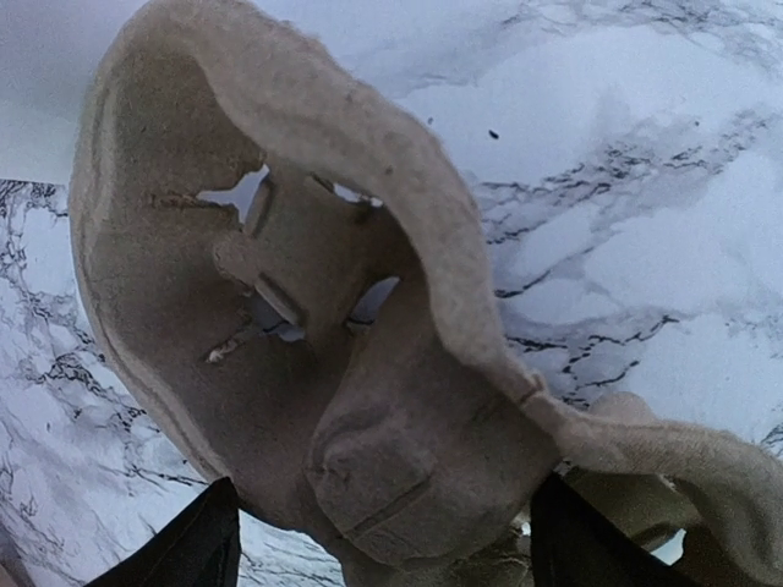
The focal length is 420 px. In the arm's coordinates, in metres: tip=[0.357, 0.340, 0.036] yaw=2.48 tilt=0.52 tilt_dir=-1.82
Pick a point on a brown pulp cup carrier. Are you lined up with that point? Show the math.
Brown pulp cup carrier: at (395, 440)
Spot straight below the gripper: (386, 504)
Gap right in the image ~ 0.007 m
Gap up in the image ~ 0.024 m
Image right, in the arm's axes = (cos(yaw), sin(yaw)) = (cos(2.48), sin(2.48)) = (-0.789, 0.614)
Image up, in the arm's axes = (-sin(yaw), cos(yaw)) = (-0.614, -0.789)
Move = gap right * image right + gap up * image up = 0.007 * (-0.789, 0.614) + 0.024 * (-0.614, -0.789) = (-0.020, -0.015) m
Goal = tip + move = (0.357, 0.340) + (-0.020, -0.015) = (0.337, 0.325) m
Length of the move = sqrt((-0.020)**2 + (-0.015)**2) = 0.025 m
Lined up (within 0.02 m)? 0.025 >= 0.02, so no
